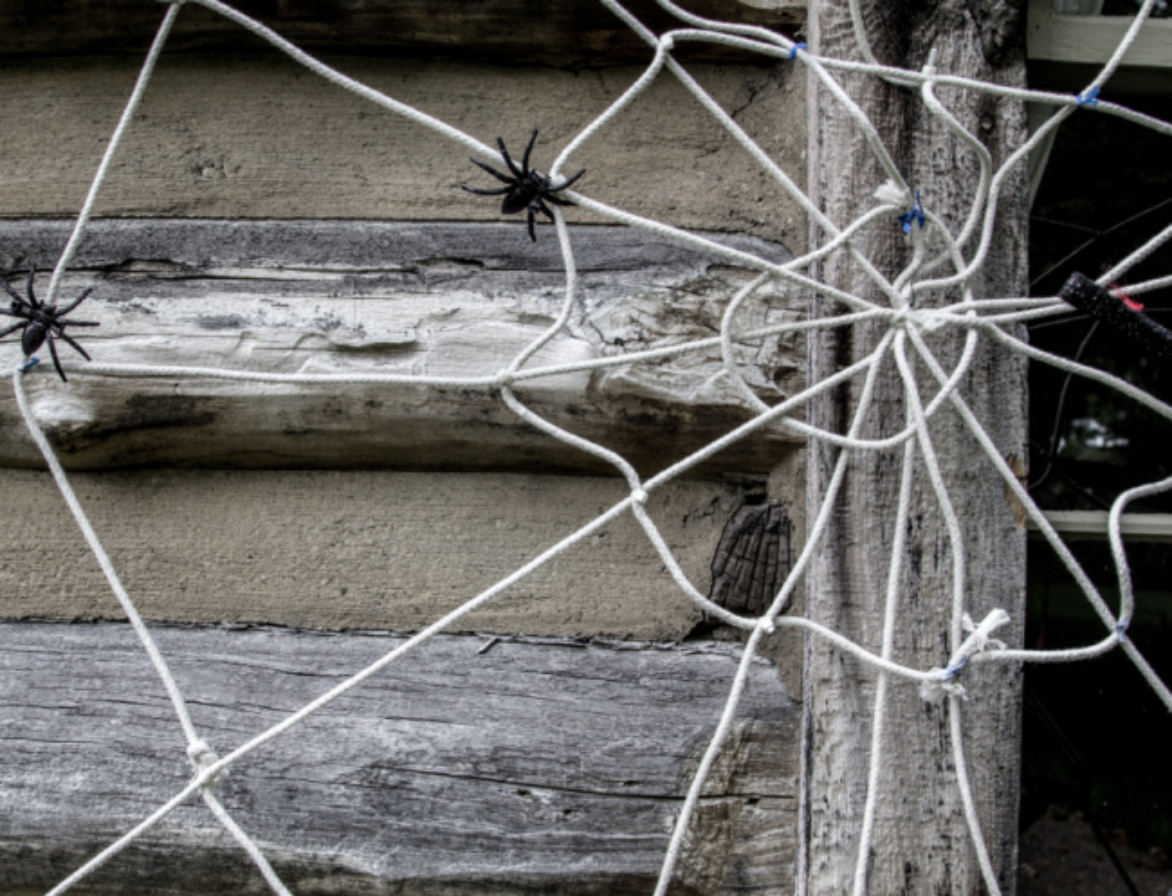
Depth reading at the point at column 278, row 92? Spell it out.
nine hundred ten millimetres
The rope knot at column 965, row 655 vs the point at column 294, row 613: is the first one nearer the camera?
yes
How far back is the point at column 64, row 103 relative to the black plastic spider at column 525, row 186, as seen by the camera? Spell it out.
two hundred millimetres
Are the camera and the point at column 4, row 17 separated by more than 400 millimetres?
yes
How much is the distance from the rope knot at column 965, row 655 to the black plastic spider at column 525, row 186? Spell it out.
three hundred ninety-one millimetres
